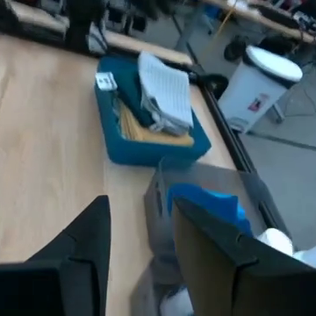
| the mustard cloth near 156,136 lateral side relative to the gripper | Right |
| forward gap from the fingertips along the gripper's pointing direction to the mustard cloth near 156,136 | 40.1 cm |
